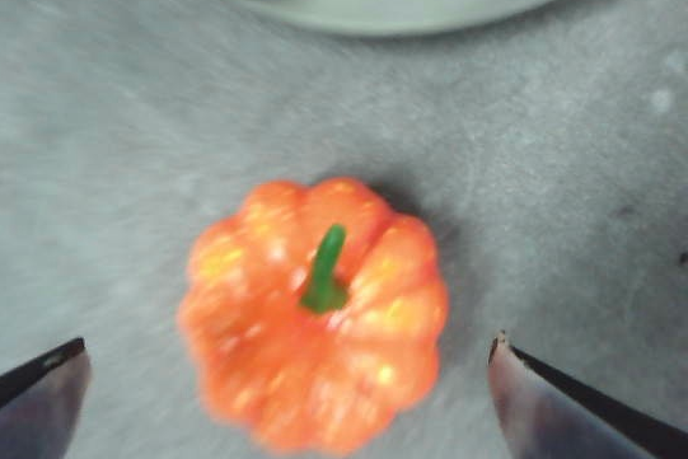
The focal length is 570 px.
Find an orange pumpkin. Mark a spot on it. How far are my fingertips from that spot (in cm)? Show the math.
Where the fingertips would meet: pixel (290, 354), depth: about 13.4 cm
Orange pumpkin: pixel (313, 309), depth: about 15.9 cm
Ahead = object depth - fingertip depth = 15.9 - 13.4 = 2.5 cm
Right of the fingertips: about 0.6 cm
Down from the fingertips: about -0.8 cm
Distance = sqrt(ahead^2 + right^2 + down^2) = sqrt(2.5^2 + 0.6^2 + (-0.8)^2) = 2.7 cm
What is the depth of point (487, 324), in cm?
20.0
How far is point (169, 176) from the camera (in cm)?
22.0
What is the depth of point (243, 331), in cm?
16.2
